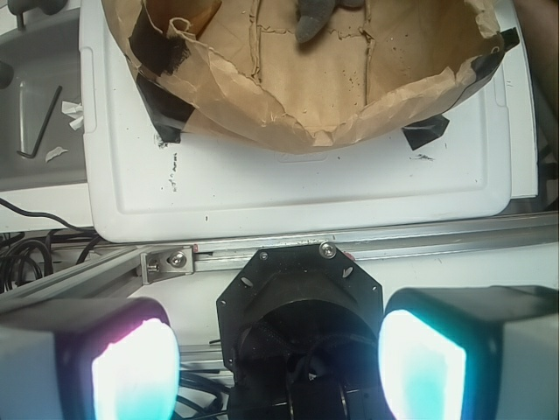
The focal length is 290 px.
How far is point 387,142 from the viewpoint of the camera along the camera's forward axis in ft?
0.93

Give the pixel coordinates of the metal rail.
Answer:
(367, 244)
